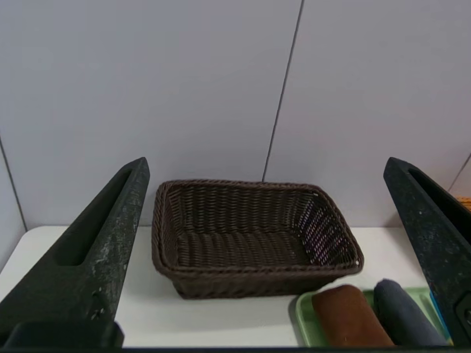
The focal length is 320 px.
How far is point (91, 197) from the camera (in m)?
0.54
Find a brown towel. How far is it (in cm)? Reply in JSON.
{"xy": [345, 314], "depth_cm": 41.8}
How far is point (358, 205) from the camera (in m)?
0.64
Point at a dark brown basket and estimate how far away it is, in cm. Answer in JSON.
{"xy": [253, 239], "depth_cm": 58.2}
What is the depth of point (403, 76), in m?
0.50
